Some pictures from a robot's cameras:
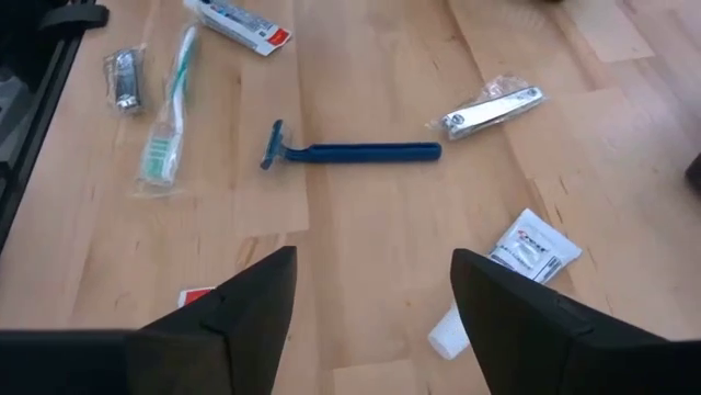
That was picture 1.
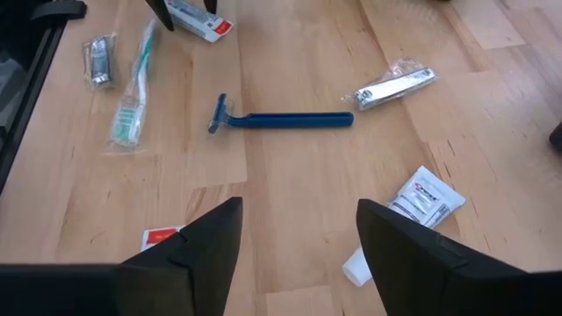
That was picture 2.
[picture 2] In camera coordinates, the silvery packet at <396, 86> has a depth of 23.7 centimeters.
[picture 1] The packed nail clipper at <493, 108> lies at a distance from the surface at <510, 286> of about 19.2 centimeters.
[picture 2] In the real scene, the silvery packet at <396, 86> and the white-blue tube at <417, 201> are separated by 10.2 centimeters, point to point.
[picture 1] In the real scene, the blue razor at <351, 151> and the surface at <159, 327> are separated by 18.2 centimeters, point to point.
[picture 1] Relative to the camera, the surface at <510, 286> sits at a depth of 7.6 centimeters.
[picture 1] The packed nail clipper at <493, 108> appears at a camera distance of 23.8 centimeters.
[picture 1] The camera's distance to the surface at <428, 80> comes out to 26.8 centimeters.
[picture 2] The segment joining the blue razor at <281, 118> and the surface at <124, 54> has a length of 18.9 centimeters.
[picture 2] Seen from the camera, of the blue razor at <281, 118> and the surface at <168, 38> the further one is the surface at <168, 38>.
